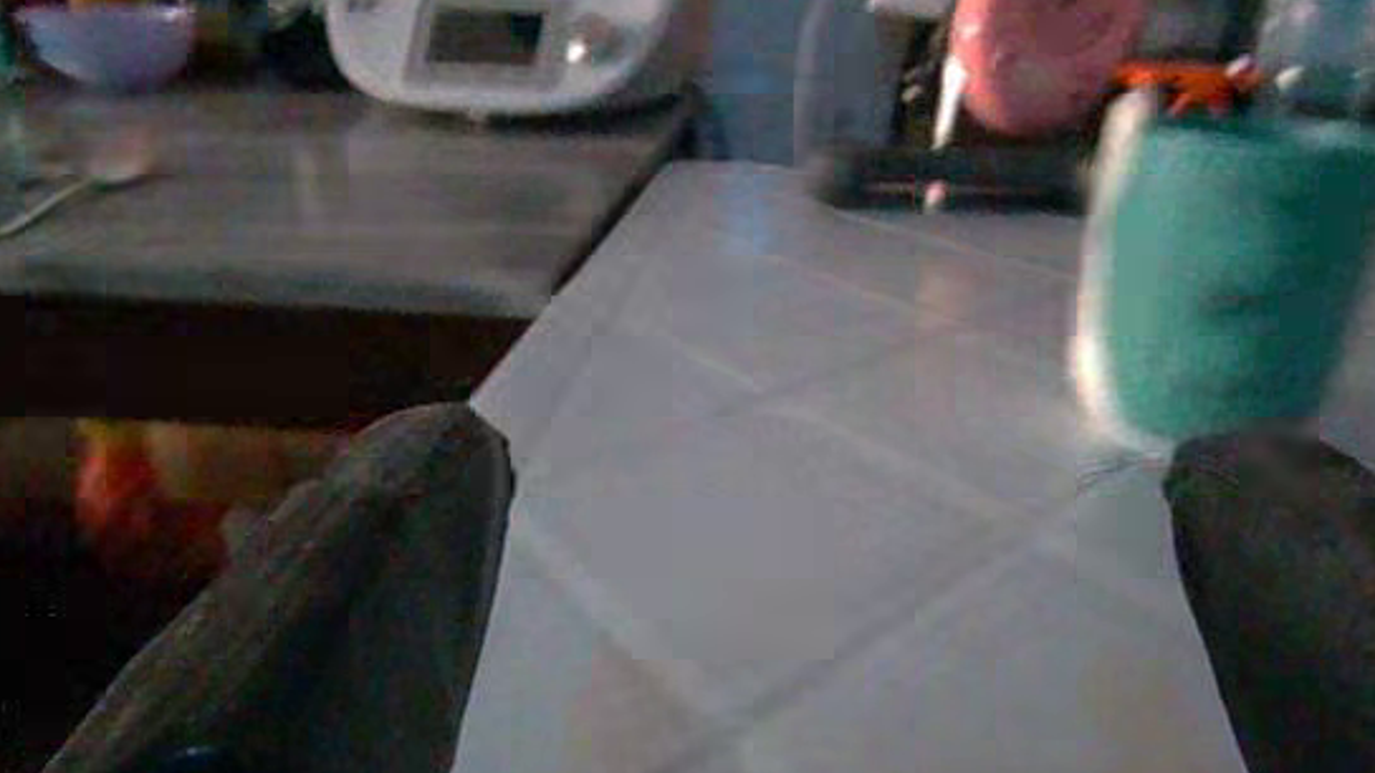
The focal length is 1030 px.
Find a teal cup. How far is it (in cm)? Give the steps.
Position in the image: (1224, 269)
Edges: (1082, 248), (1353, 311)
Size in the image = sqrt((1353 - 1082)^2 + (311 - 248)^2) = 278 px
Physical size ≈ 7.6 cm
Distance = focal length * physical size / size in the image = 1030 * 7.6 / 278 = 28.2 cm
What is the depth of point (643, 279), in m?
0.474
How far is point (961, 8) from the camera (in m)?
0.673
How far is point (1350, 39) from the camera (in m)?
0.627
